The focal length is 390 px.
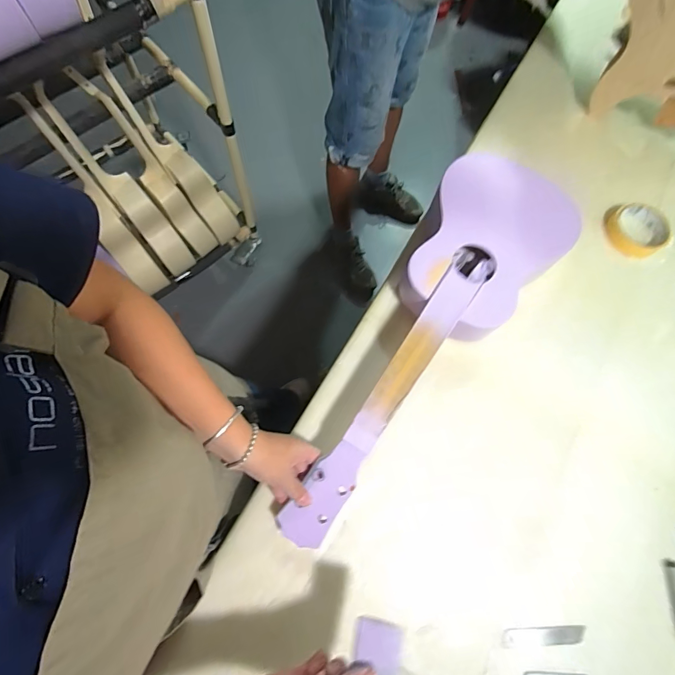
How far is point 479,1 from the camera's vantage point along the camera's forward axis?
1836mm

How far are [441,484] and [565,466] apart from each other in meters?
0.167

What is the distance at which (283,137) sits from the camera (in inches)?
100.07

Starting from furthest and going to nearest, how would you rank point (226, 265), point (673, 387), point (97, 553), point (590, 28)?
point (226, 265), point (590, 28), point (673, 387), point (97, 553)

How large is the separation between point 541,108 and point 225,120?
2.221 ft

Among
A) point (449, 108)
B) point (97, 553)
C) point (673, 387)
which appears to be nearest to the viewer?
point (97, 553)

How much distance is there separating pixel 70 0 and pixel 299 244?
2.948 ft

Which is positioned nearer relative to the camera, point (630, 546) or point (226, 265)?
point (630, 546)

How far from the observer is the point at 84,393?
19.2 centimetres

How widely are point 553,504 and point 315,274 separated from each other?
1.058 m

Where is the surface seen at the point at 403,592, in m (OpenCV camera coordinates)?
(0.080, 0.311, 0.473)

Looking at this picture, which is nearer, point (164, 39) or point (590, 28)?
point (590, 28)

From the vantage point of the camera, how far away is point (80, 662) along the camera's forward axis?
172mm

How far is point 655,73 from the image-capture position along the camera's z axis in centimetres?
61.7

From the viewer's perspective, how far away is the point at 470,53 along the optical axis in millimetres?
1804

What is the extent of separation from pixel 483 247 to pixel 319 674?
1.711ft

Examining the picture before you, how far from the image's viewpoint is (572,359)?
56.4 centimetres

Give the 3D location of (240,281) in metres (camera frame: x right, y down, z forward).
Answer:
(-0.359, -0.207, 1.421)

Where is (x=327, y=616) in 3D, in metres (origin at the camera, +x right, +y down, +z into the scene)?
(-0.012, 0.315, 0.435)

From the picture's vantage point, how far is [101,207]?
982 millimetres

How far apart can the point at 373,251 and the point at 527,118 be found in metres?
0.824

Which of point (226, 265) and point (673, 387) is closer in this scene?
point (673, 387)

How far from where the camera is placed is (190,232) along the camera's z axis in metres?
1.145
